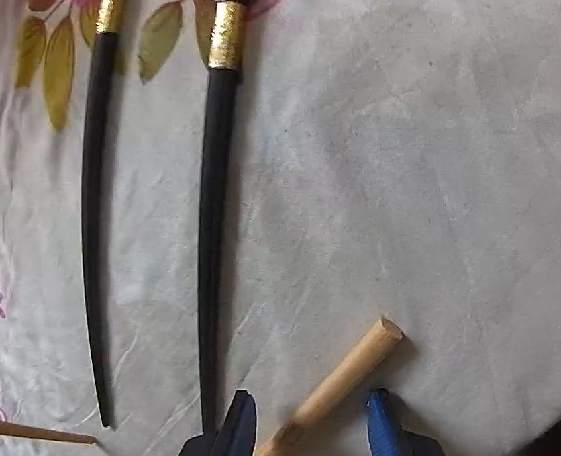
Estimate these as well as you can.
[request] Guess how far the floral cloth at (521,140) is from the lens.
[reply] approx. 3.5 inches
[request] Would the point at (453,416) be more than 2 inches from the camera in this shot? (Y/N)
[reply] Y
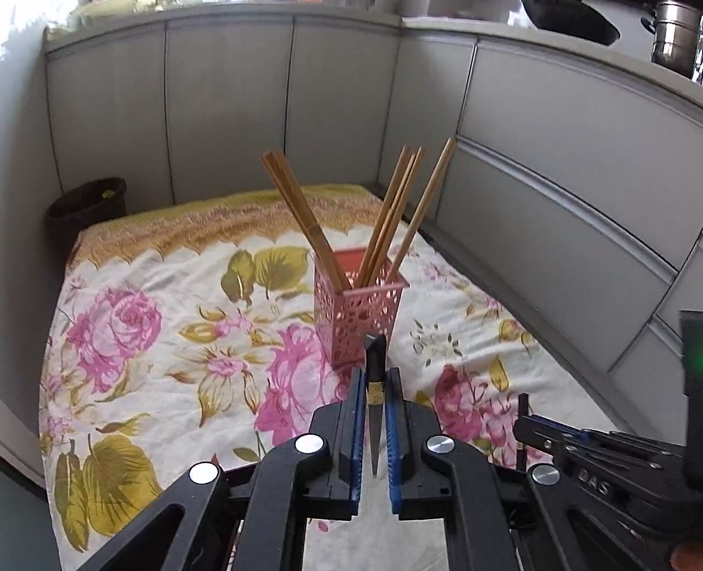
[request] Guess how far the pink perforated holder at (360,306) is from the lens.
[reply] approx. 12.5 inches
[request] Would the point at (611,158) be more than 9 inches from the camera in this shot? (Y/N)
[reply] Y
